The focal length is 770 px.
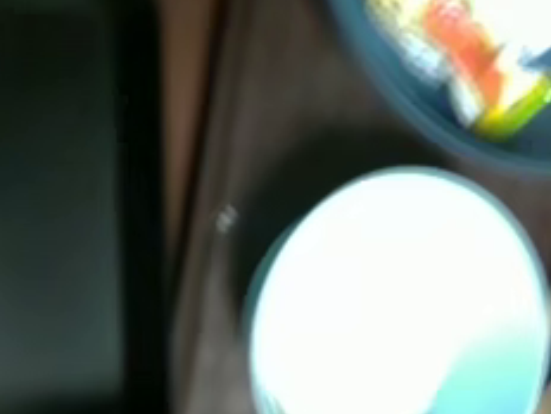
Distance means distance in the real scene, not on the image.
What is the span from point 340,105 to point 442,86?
0.139ft

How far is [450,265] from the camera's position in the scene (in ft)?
1.06

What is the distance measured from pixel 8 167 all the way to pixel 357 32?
0.475 ft

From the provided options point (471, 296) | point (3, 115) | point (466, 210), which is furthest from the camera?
point (471, 296)

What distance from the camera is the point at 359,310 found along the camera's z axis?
0.32 m

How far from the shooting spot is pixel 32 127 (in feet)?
0.91

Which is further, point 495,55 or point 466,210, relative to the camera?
point 495,55

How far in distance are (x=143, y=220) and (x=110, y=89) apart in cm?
5.1

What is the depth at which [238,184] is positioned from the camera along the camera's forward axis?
0.31 metres

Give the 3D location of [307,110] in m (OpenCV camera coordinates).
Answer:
(0.013, -0.040, 0.321)

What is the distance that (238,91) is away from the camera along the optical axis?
310mm

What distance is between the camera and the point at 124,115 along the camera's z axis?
290mm

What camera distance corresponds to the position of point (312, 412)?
30.3 centimetres

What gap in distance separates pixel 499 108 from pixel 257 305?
0.14m

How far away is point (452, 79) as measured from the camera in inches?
12.62

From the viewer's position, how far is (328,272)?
0.31 meters

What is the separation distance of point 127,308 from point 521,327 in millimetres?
154

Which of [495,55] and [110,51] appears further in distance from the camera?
[495,55]

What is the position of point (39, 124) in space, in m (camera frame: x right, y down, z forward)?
(-0.088, -0.031, 0.279)

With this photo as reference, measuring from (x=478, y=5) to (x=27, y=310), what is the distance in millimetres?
222

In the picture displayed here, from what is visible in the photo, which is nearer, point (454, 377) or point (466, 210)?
point (466, 210)

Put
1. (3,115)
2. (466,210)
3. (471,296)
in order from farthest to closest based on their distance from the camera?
(471,296) > (466,210) > (3,115)

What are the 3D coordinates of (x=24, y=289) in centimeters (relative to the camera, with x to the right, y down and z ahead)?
(-9.2, 3.0, 27.8)
